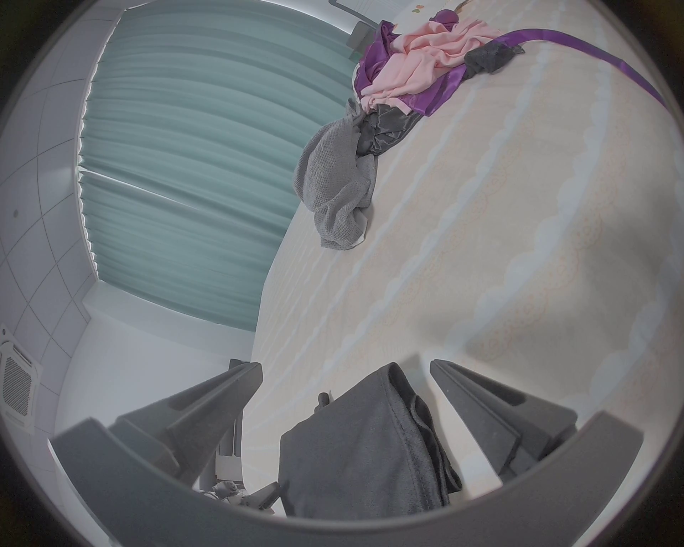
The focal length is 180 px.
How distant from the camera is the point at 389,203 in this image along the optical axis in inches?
8.94

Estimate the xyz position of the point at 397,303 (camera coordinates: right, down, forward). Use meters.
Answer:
(0.052, 0.027, 0.166)

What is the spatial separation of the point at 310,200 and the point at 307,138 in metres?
1.25

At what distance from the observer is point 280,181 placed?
4.351ft

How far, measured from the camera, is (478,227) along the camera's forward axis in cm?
11.4

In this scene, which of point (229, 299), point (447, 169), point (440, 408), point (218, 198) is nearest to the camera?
point (440, 408)

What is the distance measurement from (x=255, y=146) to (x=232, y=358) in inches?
95.13

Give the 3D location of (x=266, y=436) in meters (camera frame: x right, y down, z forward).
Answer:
(-0.205, 0.441, 0.379)

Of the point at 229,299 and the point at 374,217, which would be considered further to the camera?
the point at 229,299

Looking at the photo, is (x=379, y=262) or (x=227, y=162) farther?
(x=227, y=162)

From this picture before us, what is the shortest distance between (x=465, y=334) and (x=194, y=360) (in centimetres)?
308.8

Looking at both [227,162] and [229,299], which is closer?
[227,162]

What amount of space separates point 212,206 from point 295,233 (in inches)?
41.77

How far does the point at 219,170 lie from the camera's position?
3.786 feet

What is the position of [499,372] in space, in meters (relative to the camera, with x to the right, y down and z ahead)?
(0.088, 0.055, 0.076)

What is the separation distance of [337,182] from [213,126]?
1447mm

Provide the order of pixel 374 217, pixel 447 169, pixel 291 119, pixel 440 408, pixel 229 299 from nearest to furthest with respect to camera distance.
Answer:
pixel 440 408
pixel 447 169
pixel 374 217
pixel 291 119
pixel 229 299

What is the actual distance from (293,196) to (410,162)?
54.67 inches

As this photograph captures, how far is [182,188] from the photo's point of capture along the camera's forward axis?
1.15 m

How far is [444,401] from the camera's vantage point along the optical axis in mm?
97

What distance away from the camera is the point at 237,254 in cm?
169.6

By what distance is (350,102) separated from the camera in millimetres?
281

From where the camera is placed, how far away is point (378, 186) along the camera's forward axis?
0.27 meters
